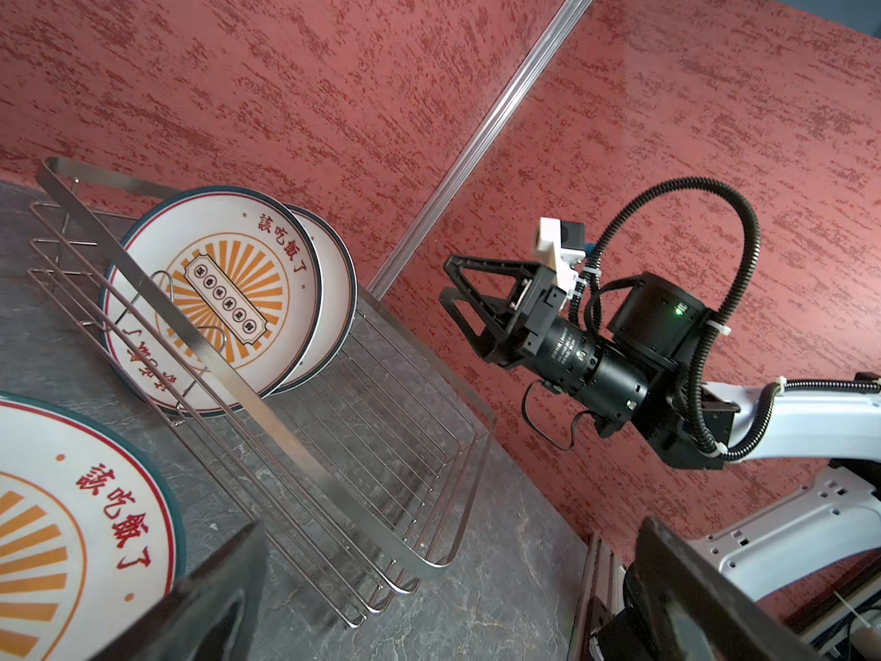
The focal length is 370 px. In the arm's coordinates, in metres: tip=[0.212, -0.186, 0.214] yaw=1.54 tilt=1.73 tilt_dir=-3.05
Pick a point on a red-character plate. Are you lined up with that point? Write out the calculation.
Red-character plate: pixel (54, 513)
Where the gripper would land if lowered vertically: below the picture
Gap right in the picture ≈ -0.124 m
Gap up in the picture ≈ 0.095 m
Picture right, in the arm's axes = (cos(yaw), sin(yaw)) = (cos(1.54), sin(1.54)) = (0.031, 1.000)
Picture up, in the arm's axes = (-sin(yaw), cos(yaw)) = (-1.000, 0.031)
Move = gap right · picture right + gap up · picture up = -0.124 · (0.031, 1.000) + 0.095 · (-1.000, 0.031) = (-0.099, -0.121) m
Goal = tip + move = (0.212, -0.186) + (-0.099, -0.121) = (0.113, -0.307) m
Distance to move = √((-0.099)² + (-0.121)²) = 0.156 m
Lined up (within 0.02 m)? 0.156 ≥ 0.02, so no
